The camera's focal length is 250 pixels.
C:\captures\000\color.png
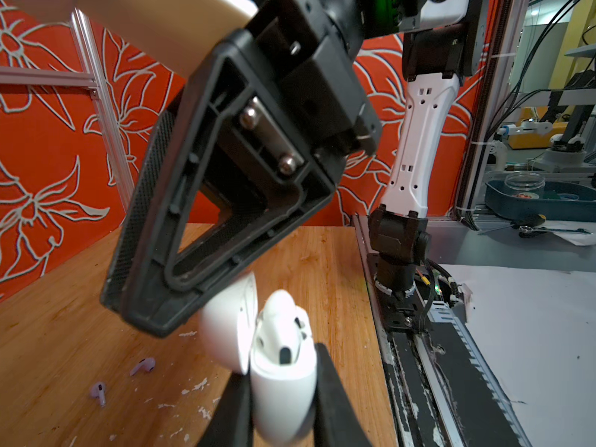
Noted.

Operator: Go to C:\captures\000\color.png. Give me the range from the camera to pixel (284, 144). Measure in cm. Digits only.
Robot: 9.1
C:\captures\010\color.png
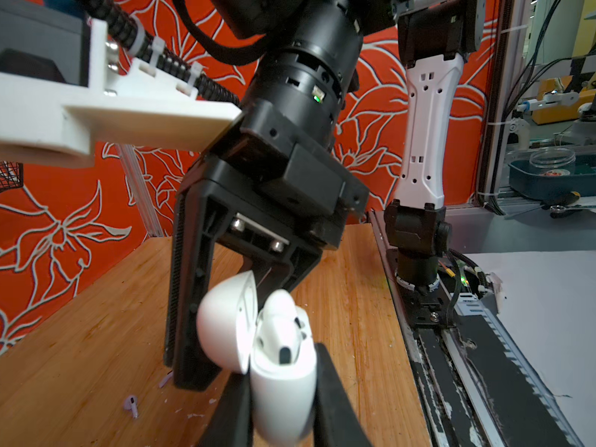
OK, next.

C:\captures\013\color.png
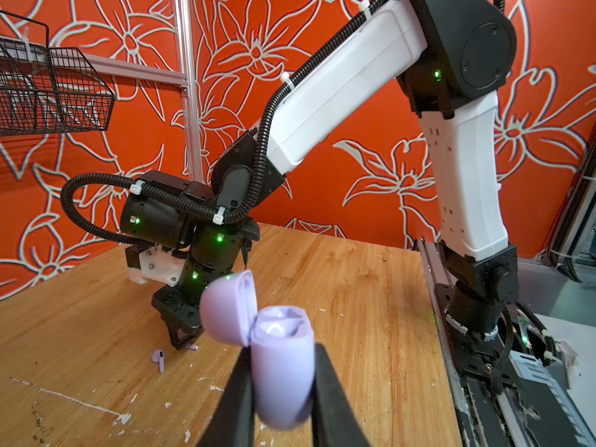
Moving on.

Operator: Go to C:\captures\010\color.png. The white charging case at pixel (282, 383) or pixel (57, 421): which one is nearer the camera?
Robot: white charging case at pixel (282, 383)
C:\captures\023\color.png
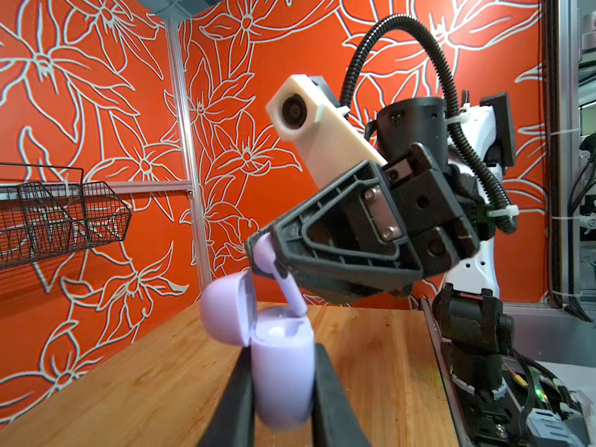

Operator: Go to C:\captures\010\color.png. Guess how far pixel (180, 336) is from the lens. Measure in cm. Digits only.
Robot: 10.1
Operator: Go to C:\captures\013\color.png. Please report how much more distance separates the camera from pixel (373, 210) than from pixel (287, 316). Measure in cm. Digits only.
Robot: 65.2
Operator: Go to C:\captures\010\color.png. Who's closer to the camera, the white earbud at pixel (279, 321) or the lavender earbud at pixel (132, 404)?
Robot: white earbud
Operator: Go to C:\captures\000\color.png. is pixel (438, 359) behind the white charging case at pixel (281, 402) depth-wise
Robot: yep
